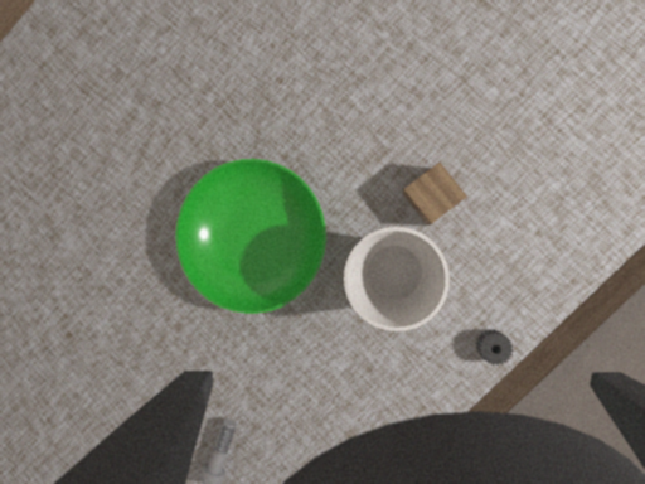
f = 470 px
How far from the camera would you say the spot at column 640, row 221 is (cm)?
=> 46.0 centimetres.
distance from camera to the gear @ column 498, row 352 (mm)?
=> 461 millimetres.
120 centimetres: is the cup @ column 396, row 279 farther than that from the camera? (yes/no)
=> No.
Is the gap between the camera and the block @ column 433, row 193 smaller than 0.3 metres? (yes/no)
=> No.
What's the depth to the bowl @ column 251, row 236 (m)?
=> 0.509 metres.
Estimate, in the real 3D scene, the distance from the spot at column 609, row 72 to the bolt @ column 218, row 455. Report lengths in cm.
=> 55.4 centimetres.
